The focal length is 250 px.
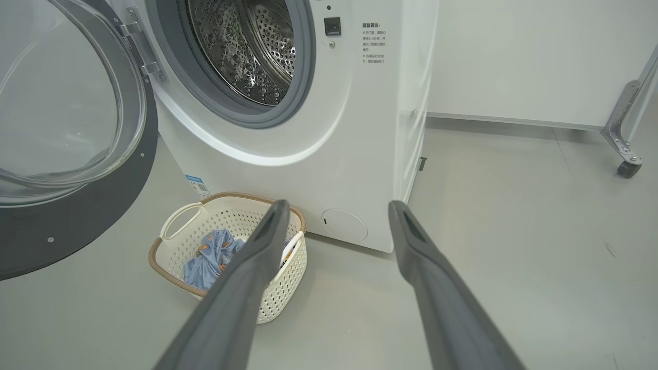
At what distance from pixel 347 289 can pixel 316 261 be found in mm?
107

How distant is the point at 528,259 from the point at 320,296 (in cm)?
47.2

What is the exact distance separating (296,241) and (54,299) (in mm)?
701

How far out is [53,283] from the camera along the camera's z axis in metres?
0.67

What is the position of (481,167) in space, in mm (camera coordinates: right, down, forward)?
(509, -120, 820)

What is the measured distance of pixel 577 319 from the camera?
437 mm

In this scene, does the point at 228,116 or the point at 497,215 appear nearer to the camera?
the point at 228,116

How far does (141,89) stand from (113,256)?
509mm

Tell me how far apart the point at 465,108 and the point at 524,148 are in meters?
0.25

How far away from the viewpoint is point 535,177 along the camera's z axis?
2.473 feet

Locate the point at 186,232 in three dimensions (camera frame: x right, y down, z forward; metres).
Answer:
(-0.330, 0.067, 0.586)

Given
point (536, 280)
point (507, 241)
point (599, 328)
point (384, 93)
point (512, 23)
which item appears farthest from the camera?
point (512, 23)

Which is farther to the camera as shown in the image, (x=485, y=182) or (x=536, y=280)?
(x=485, y=182)

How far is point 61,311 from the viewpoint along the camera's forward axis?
0.60m

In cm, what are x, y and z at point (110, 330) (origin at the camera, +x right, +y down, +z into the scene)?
(-48.7, 28.6, 54.6)

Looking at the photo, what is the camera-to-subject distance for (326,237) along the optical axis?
2.195 ft

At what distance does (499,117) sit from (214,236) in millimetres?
1015

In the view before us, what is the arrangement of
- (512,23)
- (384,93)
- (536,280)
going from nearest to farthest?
(384,93) < (536,280) < (512,23)

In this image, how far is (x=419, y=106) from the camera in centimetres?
57.8

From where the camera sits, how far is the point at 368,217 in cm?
52.3

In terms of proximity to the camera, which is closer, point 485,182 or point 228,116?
point 228,116

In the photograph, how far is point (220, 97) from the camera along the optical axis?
0.53 meters

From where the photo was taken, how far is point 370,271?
57.6cm
